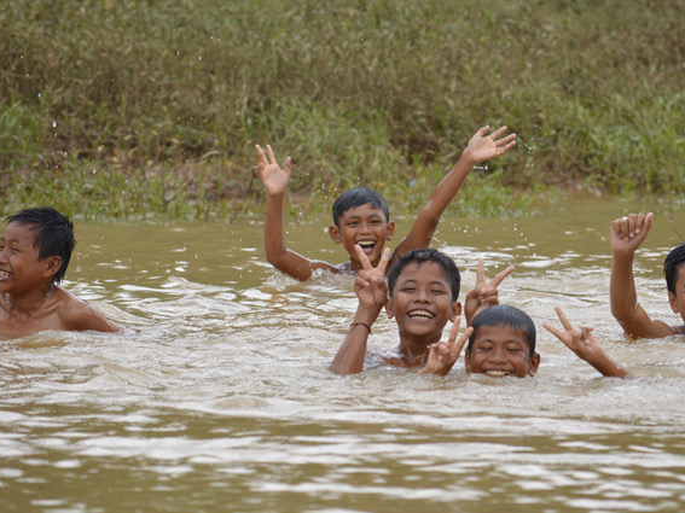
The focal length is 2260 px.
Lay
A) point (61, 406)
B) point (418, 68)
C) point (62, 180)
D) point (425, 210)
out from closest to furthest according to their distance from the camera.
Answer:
point (61, 406), point (425, 210), point (62, 180), point (418, 68)

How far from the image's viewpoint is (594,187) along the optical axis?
29.1 metres

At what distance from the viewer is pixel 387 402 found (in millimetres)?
9194

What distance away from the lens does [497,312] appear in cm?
1032

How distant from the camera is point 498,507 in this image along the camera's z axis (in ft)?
21.3

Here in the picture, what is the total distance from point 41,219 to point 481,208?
41.4 ft

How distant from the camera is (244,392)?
377 inches

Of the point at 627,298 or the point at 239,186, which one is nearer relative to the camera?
the point at 627,298

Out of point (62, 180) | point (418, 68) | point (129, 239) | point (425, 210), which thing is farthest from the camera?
point (418, 68)

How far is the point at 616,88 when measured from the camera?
109ft

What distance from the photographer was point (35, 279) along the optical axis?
12684 millimetres

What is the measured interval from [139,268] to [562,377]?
25.2 feet

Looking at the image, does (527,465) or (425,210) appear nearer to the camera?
(527,465)

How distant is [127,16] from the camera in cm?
2924

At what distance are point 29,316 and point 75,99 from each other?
1500 centimetres

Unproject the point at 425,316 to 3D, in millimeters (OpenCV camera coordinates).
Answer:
(401, 291, 10880)

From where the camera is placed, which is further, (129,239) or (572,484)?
(129,239)

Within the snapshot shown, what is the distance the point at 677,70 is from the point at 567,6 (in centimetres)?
520

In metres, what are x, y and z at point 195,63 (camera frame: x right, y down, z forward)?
(-1.90, -2.49, 29.17)

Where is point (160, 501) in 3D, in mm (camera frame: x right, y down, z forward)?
(-531, 714, 6590)

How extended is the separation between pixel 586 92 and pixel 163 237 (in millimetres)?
13084

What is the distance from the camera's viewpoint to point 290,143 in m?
27.4

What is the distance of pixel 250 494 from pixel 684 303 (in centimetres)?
644
